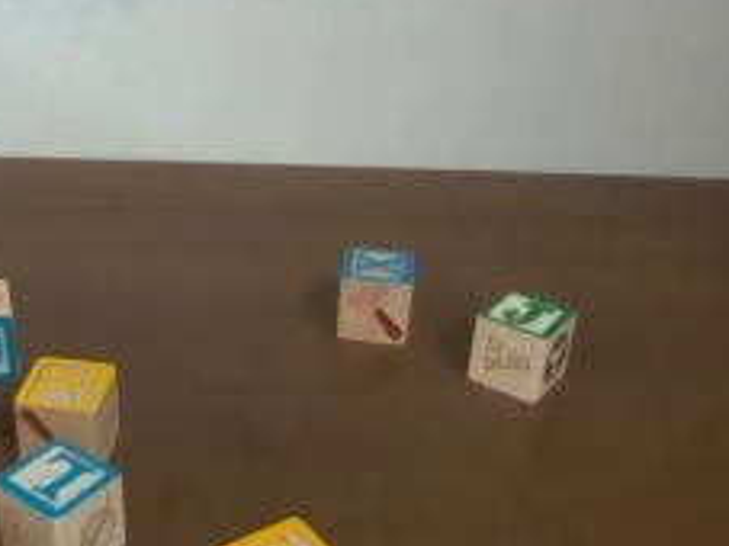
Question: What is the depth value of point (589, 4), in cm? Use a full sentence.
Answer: The z-distance from the camera to point (589, 4) is 61.7 cm.

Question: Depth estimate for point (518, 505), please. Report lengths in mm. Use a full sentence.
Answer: From the lens, point (518, 505) is about 388 mm away.

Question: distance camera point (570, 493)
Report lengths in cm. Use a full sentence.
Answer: In this image, the depth of point (570, 493) is roughly 39.7 cm.

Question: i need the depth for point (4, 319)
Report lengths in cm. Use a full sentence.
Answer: Point (4, 319) lies at roughly 41.0 cm from the camera.

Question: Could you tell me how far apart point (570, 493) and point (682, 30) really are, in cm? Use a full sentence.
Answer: distance from point (570, 493) to point (682, 30) is roughly 33.4 cm

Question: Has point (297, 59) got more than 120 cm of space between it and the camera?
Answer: No

